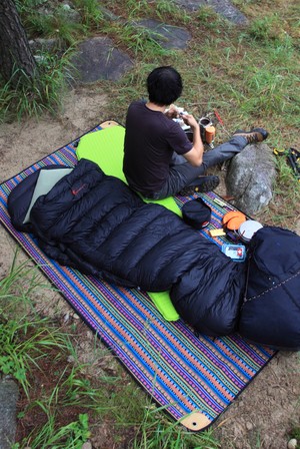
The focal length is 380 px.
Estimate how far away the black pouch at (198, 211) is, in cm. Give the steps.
Edges: (185, 202), (207, 225)
Real span ≈ 28.7 cm
Span in pixels = √((207 − 185)² + (225 − 202)²) = 32 px
Distance from the camera = focal length × real span / span in pixels = 380 × 28.7 / 32 = 340.8 cm
